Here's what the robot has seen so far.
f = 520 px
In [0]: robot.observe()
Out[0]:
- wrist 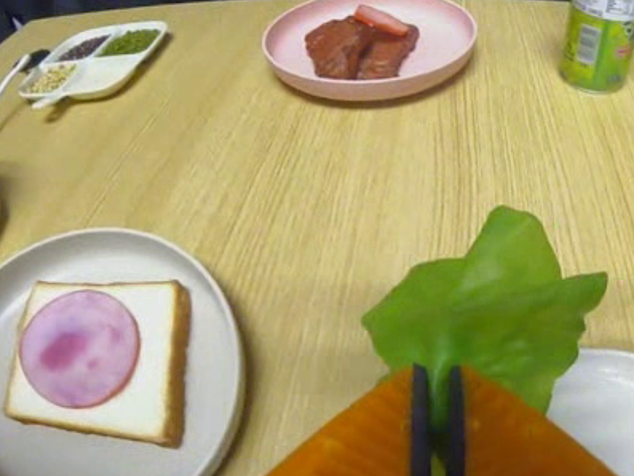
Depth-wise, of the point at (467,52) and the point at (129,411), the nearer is the point at (129,411).
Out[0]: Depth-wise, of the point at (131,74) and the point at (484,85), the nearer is the point at (484,85).
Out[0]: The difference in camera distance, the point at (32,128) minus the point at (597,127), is 11.3 centimetres.
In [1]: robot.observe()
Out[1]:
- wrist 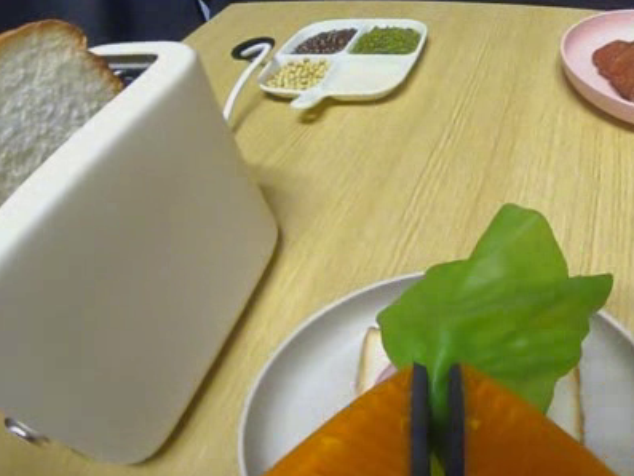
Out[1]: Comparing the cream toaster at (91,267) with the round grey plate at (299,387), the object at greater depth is the round grey plate.
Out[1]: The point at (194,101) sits 25.2 centimetres from the camera.
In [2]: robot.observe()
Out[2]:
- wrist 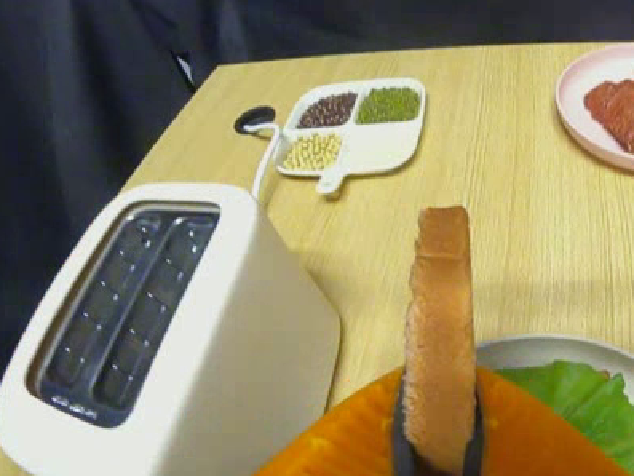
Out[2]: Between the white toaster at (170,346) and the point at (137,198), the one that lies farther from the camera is the point at (137,198).
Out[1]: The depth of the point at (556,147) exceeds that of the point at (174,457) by 9.7 centimetres.
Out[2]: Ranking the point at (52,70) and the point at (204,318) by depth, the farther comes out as the point at (52,70).
